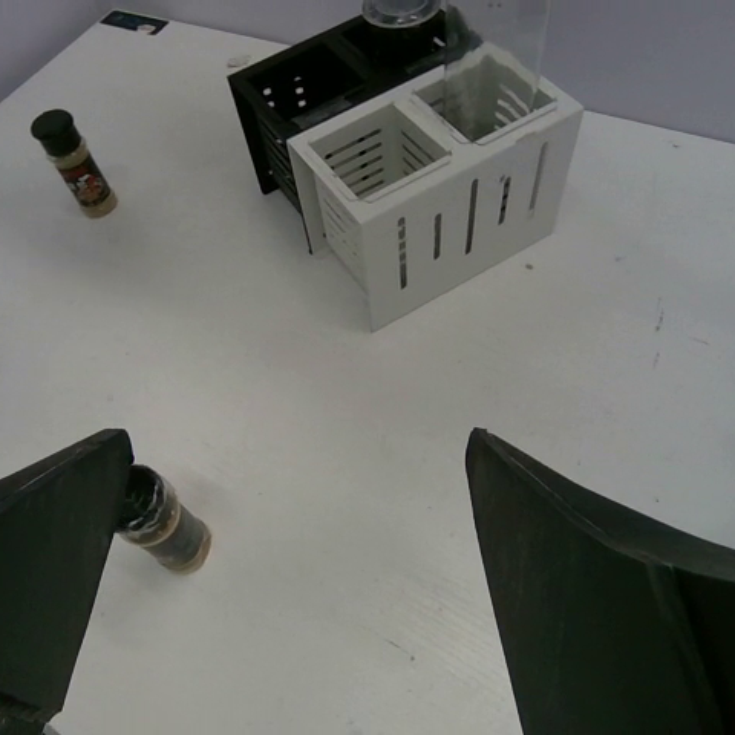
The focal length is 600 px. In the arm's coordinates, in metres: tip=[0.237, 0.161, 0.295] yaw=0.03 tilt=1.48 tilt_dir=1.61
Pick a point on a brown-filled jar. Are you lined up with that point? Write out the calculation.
Brown-filled jar: pixel (166, 525)
Where the gripper would land if lowered vertically: (378, 646)
Gap right in the image ≈ -0.118 m
Gap up in the image ≈ 0.057 m
Image right, in the arm's axes = (cos(yaw), sin(yaw)) = (cos(0.03), sin(0.03)) = (1.000, 0.030)
Image up, in the arm's axes = (-sin(yaw), cos(yaw)) = (-0.030, 1.000)
Move = gap right * image right + gap up * image up = -0.118 * (1.000, 0.030) + 0.057 * (-0.030, 1.000) = (-0.120, 0.053) m
New position = tip + move = (0.237, 0.161) + (-0.120, 0.053) = (0.117, 0.214) m
Length of the move = sqrt((-0.120)^2 + 0.053^2) = 0.131 m
Lined up (within 0.02 m)? 0.131 >= 0.02, so no
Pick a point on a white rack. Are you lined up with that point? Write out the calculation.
White rack: pixel (444, 201)
Where the gripper would land if lowered vertically: (378, 646)
Gap right in the image ≈ 0.069 m
Gap up in the image ≈ 0.271 m
Image right, in the arm's axes = (cos(yaw), sin(yaw)) = (cos(0.03), sin(0.03)) = (1.000, 0.030)
Image up, in the arm's axes = (-sin(yaw), cos(yaw)) = (-0.030, 1.000)
Move = gap right * image right + gap up * image up = 0.069 * (1.000, 0.030) + 0.271 * (-0.030, 1.000) = (0.061, 0.273) m
New position = tip + move = (0.237, 0.161) + (0.061, 0.273) = (0.298, 0.434) m
Length of the move = sqrt(0.061^2 + 0.273^2) = 0.280 m
Lined up (within 0.02 m)? 0.280 >= 0.02, so no
